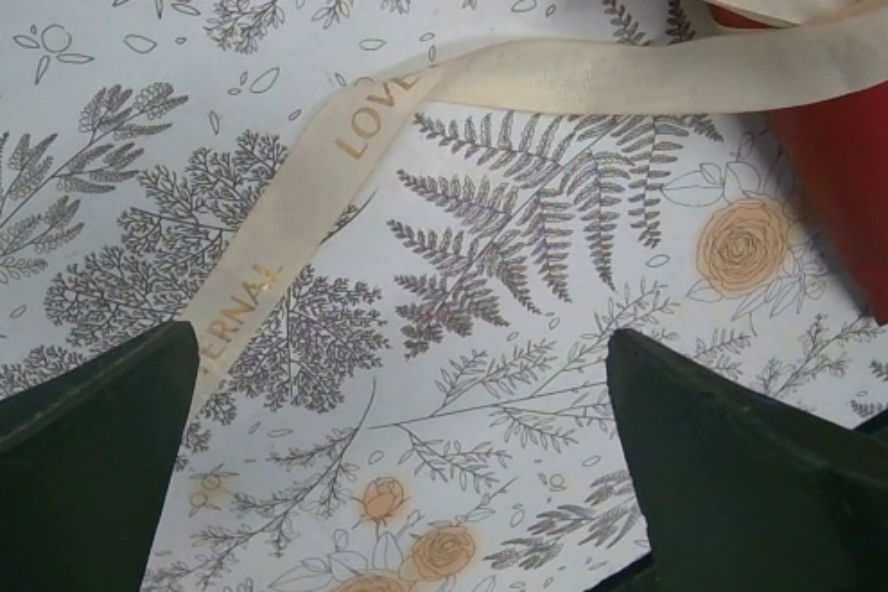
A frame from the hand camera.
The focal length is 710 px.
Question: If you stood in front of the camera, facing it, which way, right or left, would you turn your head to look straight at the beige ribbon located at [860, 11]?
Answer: left

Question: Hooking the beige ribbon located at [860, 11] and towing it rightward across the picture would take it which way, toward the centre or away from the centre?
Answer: away from the centre

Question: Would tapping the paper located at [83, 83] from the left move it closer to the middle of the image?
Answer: yes

